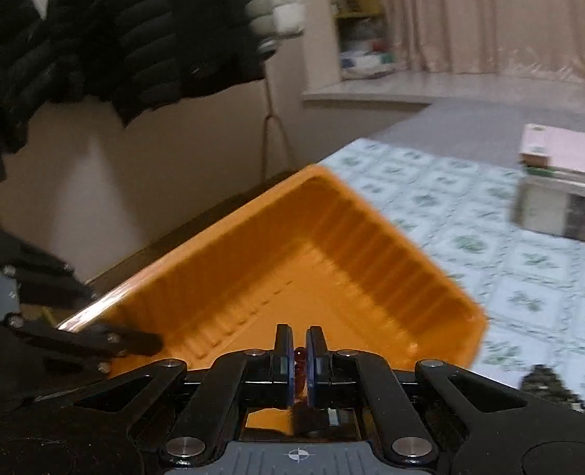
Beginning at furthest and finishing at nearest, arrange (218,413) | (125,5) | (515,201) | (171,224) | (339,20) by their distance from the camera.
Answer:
(339,20)
(171,224)
(125,5)
(515,201)
(218,413)

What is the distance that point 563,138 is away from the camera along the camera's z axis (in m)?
0.457

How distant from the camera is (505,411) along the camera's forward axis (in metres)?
0.060

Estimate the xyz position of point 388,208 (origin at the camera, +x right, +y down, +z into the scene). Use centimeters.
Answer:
(14.1, -4.3, 56.0)

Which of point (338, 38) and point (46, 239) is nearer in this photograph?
point (46, 239)

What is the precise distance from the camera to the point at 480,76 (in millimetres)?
1641

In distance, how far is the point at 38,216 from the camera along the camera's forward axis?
1102 mm

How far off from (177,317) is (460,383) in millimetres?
219

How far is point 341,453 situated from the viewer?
55 millimetres

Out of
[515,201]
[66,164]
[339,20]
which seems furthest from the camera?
[339,20]

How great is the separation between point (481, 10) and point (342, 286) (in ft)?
6.339

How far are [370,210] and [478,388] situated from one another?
256mm

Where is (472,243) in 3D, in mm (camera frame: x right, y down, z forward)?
(227, 8, 451)

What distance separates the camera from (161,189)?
1.444 meters

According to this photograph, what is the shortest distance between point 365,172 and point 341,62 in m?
1.345

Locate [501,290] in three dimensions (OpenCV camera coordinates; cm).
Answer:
(22.3, 5.6, 36.9)

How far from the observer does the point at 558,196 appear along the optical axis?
412 millimetres

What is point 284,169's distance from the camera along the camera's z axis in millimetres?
1925

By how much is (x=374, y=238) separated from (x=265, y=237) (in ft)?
0.302

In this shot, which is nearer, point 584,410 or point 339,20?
point 584,410

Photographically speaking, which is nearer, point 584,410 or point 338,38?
point 584,410

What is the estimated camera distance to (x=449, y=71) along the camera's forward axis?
182.2 cm

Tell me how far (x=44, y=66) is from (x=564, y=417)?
3.953ft
